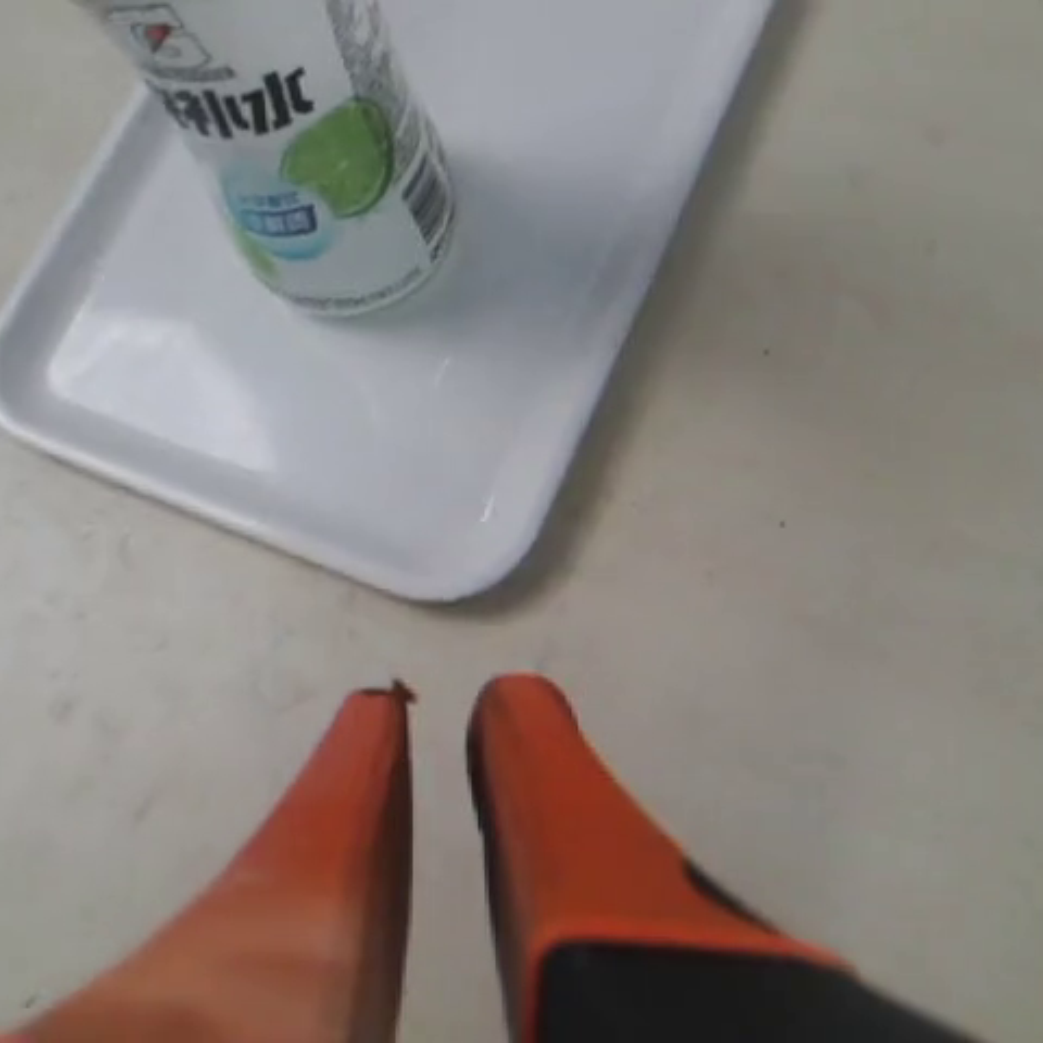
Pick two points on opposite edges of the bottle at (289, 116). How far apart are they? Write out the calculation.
Actual size ≈ 5.9 cm
Edges: (205, 171), (391, 50)
Size in the image = √((391 - 205)² + (171 - 50)²) = 222 px
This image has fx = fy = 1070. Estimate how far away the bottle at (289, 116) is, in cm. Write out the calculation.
Depth = focal length × actual size / size in the image = 1070 × 5.9 / 222 = 28.4 cm
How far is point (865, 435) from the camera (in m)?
0.319
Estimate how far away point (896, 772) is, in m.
0.282
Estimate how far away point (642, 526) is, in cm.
31.8
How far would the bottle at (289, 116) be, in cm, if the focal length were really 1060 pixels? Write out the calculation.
Depth = focal length × actual size / size in the image = 1060 × 5.9 / 222 = 28.2 cm
